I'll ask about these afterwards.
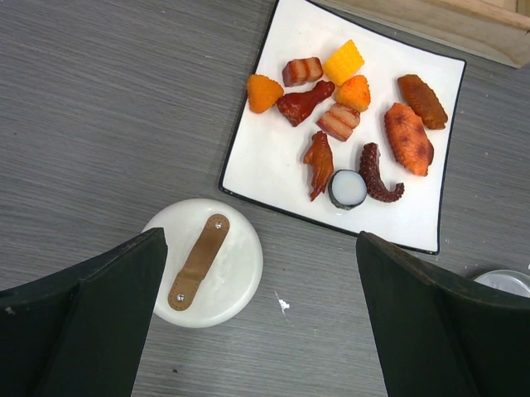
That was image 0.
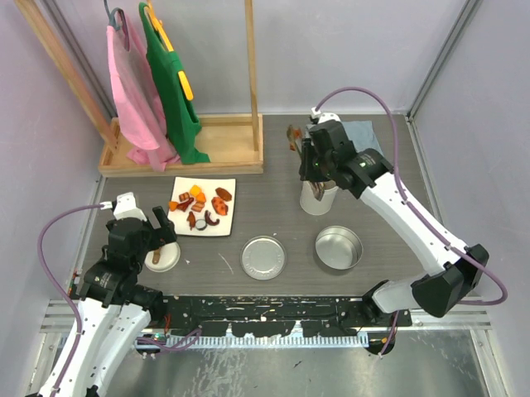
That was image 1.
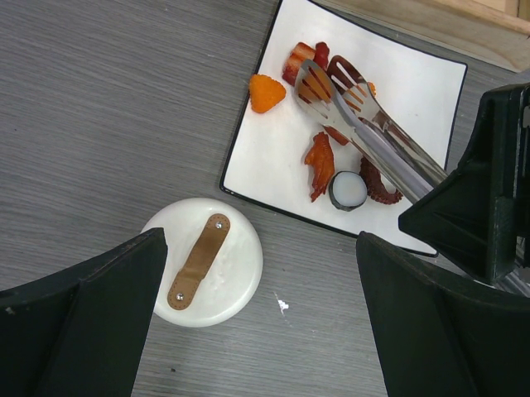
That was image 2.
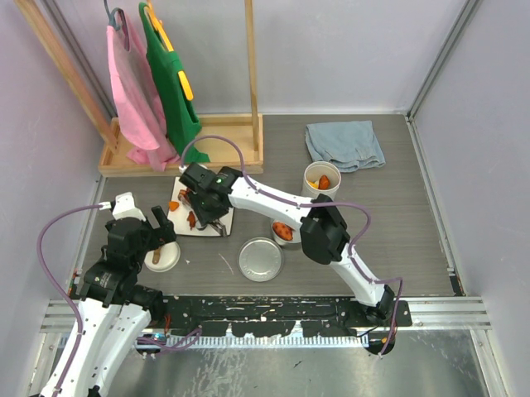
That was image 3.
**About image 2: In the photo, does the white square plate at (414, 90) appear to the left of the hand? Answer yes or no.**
no

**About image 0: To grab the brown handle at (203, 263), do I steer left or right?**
Left, judging by the image.

